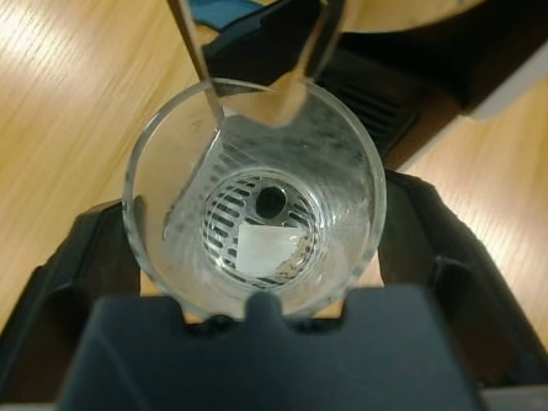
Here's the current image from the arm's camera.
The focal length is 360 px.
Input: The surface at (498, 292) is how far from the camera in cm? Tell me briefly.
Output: I'd estimate 7.5 cm.
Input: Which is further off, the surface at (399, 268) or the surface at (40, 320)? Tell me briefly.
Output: The more distant is the surface at (399, 268).
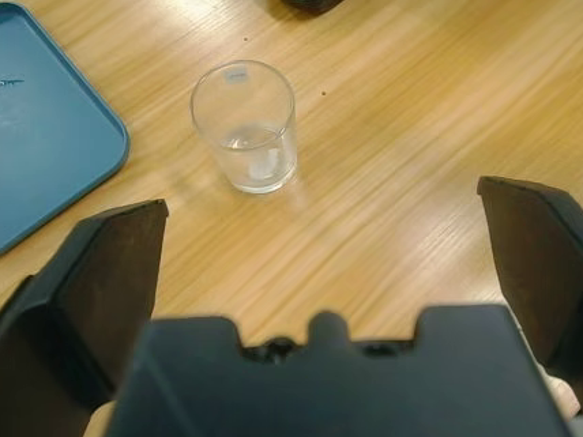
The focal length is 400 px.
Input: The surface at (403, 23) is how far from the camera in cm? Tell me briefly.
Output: I'd estimate 40.0 cm.
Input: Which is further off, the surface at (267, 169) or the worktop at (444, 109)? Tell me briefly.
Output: The more distant is the worktop at (444, 109).
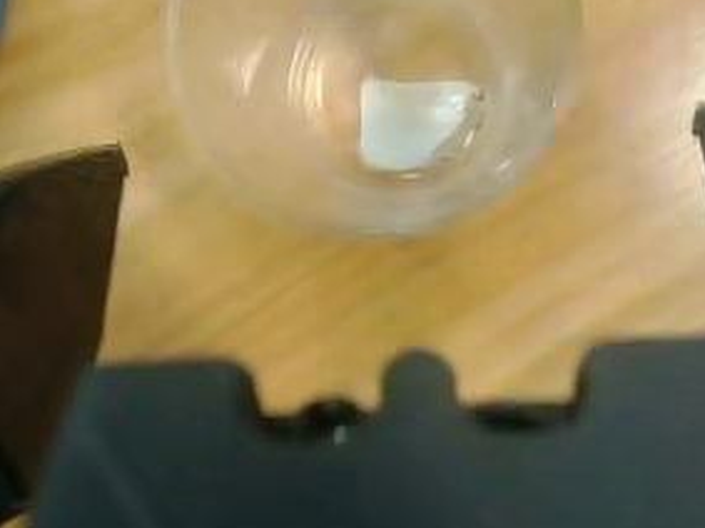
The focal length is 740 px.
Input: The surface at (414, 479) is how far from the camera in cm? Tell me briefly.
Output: I'd estimate 5.0 cm.
